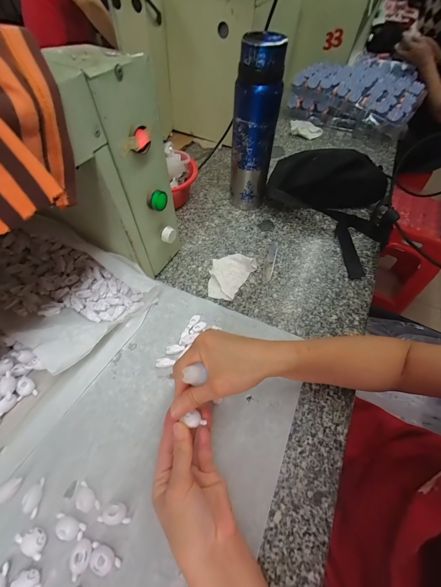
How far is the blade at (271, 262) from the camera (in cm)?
46.9
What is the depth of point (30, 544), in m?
0.24
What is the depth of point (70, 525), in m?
0.25
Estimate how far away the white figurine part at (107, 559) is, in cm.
23.9
